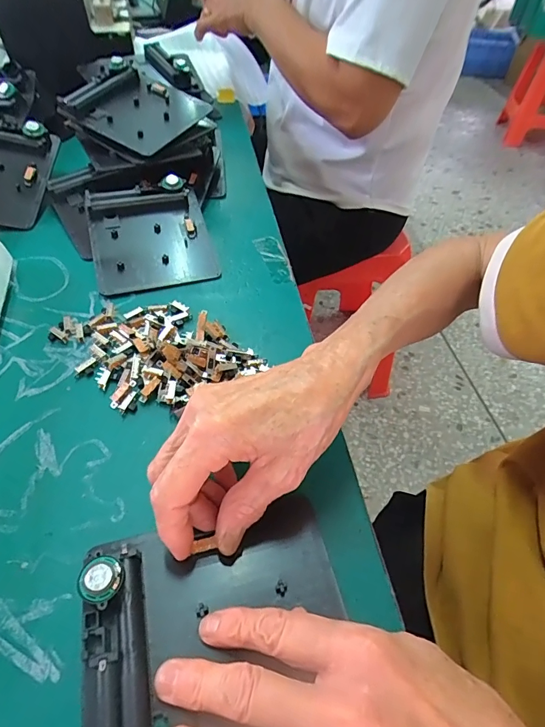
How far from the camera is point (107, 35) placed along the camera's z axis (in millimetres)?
646

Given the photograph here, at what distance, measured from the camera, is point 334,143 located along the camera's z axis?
27.58 inches

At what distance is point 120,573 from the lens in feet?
0.70

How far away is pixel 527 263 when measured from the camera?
26.4cm

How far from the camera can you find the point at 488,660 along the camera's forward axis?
0.900ft

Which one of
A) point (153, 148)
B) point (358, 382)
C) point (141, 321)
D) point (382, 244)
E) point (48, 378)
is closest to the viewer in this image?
point (358, 382)

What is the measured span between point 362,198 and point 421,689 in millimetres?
718

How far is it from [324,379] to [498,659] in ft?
0.74

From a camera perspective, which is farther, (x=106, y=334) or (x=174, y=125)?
(x=174, y=125)

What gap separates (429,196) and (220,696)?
2.32 m

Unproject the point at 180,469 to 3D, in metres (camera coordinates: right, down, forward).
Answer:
(-0.044, 0.050, 0.197)

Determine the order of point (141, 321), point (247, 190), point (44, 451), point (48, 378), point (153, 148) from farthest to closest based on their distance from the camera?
point (247, 190) → point (153, 148) → point (141, 321) → point (48, 378) → point (44, 451)

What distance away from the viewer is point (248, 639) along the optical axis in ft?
0.64

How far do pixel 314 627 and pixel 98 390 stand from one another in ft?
0.70

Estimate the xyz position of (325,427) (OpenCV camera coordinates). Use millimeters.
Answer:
(27, 32, 210)

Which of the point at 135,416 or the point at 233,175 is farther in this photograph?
the point at 233,175

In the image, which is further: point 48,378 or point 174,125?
point 174,125

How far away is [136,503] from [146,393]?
0.08 m

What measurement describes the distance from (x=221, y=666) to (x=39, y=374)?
9.36 inches

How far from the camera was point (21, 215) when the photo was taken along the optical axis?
437 mm

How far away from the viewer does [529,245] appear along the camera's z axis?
270 millimetres

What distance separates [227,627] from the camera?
202 millimetres

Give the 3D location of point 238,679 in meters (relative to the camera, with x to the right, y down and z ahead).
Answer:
(-0.015, 0.134, 0.177)
